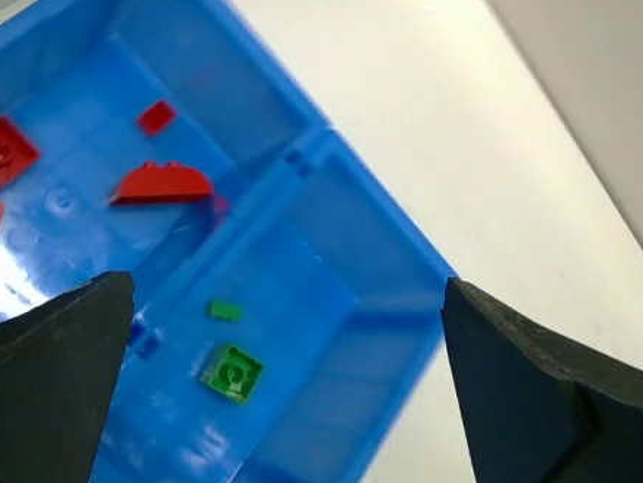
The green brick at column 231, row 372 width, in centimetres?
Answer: approx. 3.6 centimetres
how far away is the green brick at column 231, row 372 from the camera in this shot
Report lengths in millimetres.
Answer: approx. 400 millimetres
